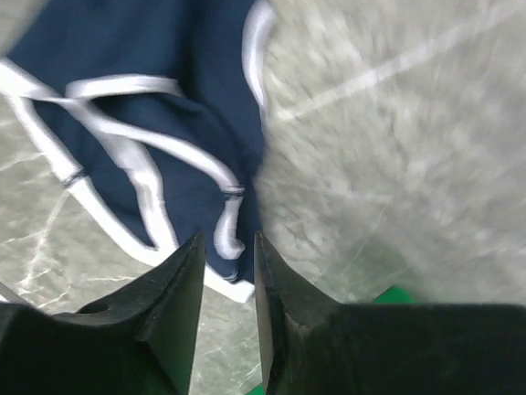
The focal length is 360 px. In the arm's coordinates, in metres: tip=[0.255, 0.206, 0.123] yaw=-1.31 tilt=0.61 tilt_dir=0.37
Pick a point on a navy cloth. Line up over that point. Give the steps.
Navy cloth: at (175, 30)
Where the gripper would land: (245, 187)
Error right in the picture ≈ -0.038 m
Error up in the picture ≈ 0.095 m
Picture right, in the arm's axes = (cos(yaw), sin(yaw)) = (cos(-1.31), sin(-1.31)) = (0.258, -0.966)
Picture up, in the arm's axes = (-sin(yaw), cos(yaw)) = (0.966, 0.258)
Move = error right * picture right + error up * picture up = -0.038 * (0.258, -0.966) + 0.095 * (0.966, 0.258) = (0.082, 0.061) m
New position = tip + move = (0.255, 0.206) + (0.082, 0.061) = (0.337, 0.267) m
Distance to move = sqrt(0.082^2 + 0.061^2) = 0.102 m
Lined up already (within 0.02 m)? 0.102 >= 0.02, so no
